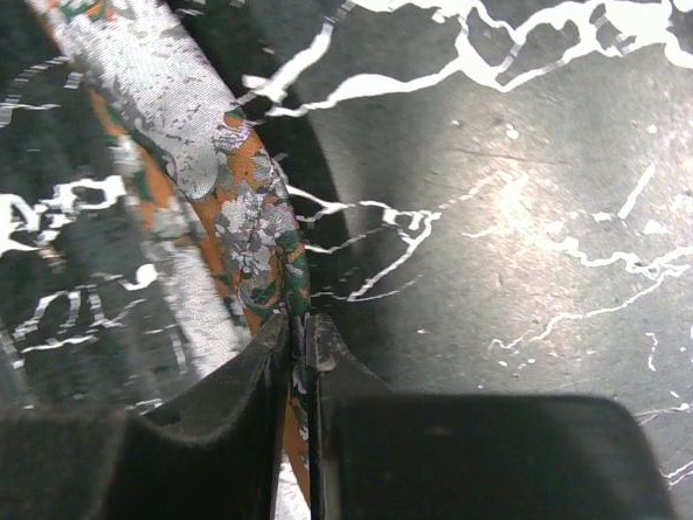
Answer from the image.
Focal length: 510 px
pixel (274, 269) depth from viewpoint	0.147 meters
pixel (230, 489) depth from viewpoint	0.063 meters
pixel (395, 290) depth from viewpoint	0.174 meters
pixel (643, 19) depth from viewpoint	0.147 meters
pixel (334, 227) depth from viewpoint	0.172 meters
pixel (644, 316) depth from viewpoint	0.166 meters
